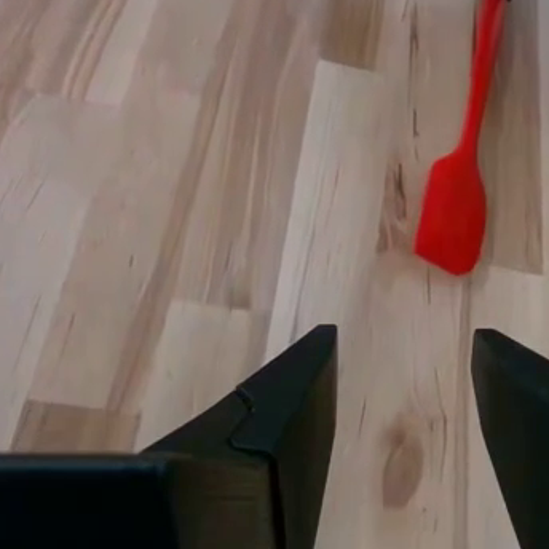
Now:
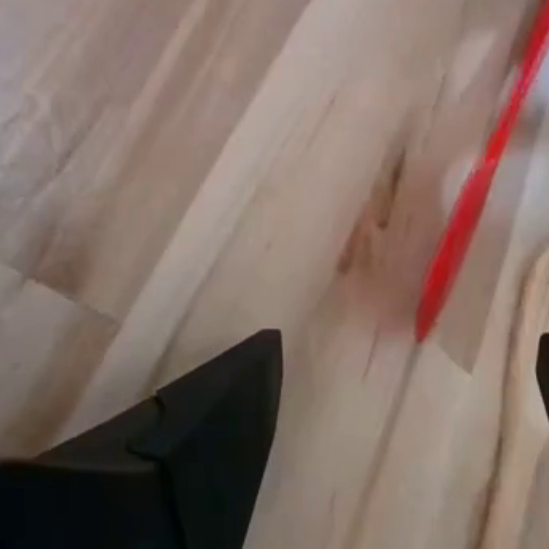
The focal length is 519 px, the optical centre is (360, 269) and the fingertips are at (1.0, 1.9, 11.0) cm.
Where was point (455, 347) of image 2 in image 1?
[514, 261]
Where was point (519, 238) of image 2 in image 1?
out of view
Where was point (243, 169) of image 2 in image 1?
[300, 230]
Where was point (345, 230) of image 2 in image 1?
[374, 231]
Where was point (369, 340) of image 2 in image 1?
[423, 283]
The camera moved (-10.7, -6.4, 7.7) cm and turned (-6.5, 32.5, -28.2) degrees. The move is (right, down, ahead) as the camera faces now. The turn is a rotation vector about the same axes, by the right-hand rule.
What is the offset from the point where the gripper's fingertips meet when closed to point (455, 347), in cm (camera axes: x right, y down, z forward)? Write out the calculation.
In image 1: (514, 261)
Lens distortion: small
Without the rotation = (514, 261) rotated by (6.5, -32.5, 28.2) degrees = (224, 204)
Shift in x = 224 - 455 = -231 px
Pixels from centre = 224 - 360 = -136 px
Depth = (focal length * move right - pixels from centre * move ahead) / shift = (519 * (-10.7) - (-136) * 7.7) / (-231) = (-5553.3 - (-1047.2)) / (-231) = -4506.1 / (-231) = 19.5 cm
Right of the camera = (x - centre x) * depth / focal length = (455 - 360) * 19.5 / 519 = 3.6 cm
Down from the camera = (y - centre y) * depth / focal length = (347 - 269) * 19.5 / 519 = 2.9 cm
Offset = (right, down, depth) - fingertips = (3.6, 2.9, 19.5) - (1.0, 1.9, 11.0) = (2.6, 1.0, 8.5) cm
Between the fingers? no
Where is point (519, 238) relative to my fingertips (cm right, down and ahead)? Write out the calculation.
In image 1: out of view, so can't triangulate
Estimated depth ≈ 23.4 cm
Right of the camera = (x - centre x) * depth / focal length = (519 - 360) * 23.4 / 519 = 7.2 cm
Down from the camera = (y - centre y) * depth / focal length = (238 - 269) * 23.4 / 519 = -1.4 cm
Offset = (right, down, depth) - fingertips = (7.2, -1.4, 23.4) - (1.0, 1.9, 11.0) = (6.2, -3.3, 12.4) cm
Between the fingers? no
